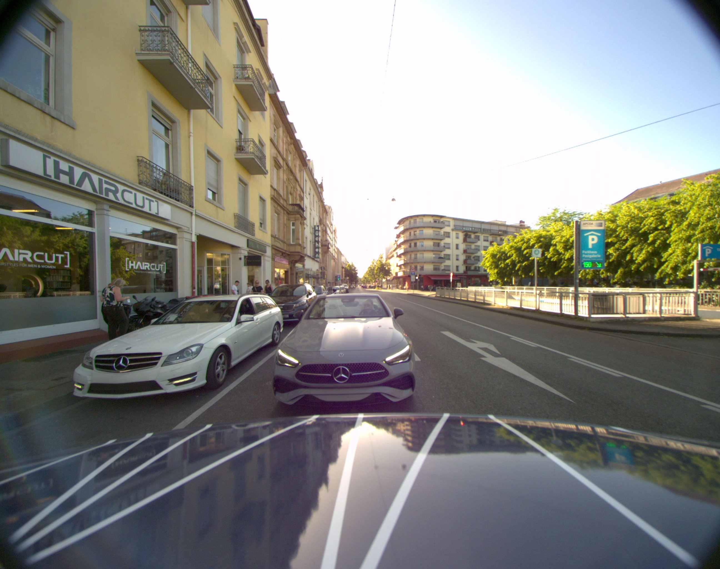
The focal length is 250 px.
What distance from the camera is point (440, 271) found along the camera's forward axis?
60854mm

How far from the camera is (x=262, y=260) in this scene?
18.0m

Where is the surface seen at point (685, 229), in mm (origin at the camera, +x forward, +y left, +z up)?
(14692, -18859, 3329)

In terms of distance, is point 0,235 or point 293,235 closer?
point 0,235

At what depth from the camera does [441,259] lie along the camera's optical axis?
6095 centimetres

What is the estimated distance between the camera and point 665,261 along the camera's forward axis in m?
15.3

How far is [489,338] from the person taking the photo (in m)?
7.74

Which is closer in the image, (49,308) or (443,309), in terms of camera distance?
(49,308)

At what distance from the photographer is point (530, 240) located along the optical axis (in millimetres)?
28580

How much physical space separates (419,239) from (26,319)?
200 ft

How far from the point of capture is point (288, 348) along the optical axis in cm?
340

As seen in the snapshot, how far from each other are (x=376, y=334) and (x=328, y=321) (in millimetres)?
1907

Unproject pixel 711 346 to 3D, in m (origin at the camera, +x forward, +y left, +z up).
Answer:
(6.64, -9.19, -1.54)

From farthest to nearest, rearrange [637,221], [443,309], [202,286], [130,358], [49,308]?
[637,221]
[443,309]
[202,286]
[49,308]
[130,358]

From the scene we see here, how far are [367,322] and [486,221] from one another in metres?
73.1

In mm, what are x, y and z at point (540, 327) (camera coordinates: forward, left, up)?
(9859, -7000, -1546)

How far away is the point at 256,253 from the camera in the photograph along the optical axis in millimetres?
16395

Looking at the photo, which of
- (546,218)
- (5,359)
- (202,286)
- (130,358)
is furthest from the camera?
(546,218)

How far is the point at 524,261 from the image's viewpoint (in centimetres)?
2884

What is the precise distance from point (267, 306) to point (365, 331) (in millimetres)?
3938

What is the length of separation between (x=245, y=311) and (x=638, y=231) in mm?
25679

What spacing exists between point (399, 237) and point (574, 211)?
4079 cm

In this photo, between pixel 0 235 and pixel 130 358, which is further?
pixel 0 235
